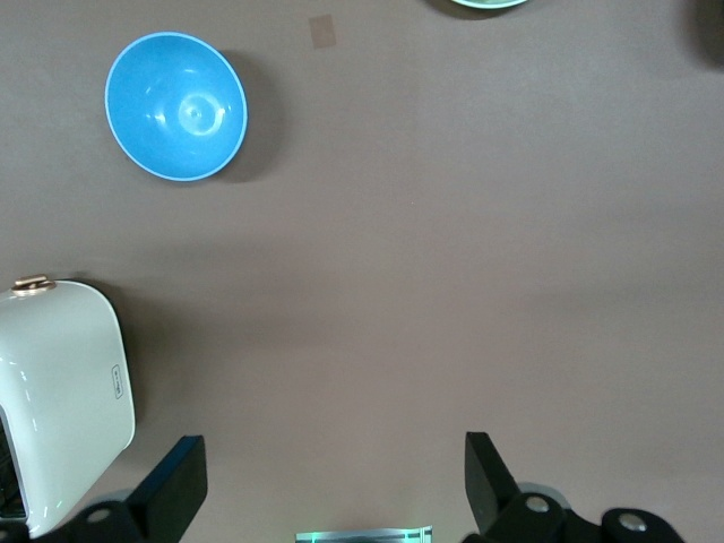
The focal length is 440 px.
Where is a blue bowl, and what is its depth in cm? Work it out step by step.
Pixel: (174, 93)
Edge pixels: (127, 154), (223, 58)
Span in pixels = √((223 − 127)² + (154 − 58)²) = 136 px
Real span ≈ 13.4 cm
Distance = focal length × real span / span in pixels = 440 × 13.4 / 136 = 43.4 cm
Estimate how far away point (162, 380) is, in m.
0.553
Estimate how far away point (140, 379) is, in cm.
55.2
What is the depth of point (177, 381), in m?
0.554
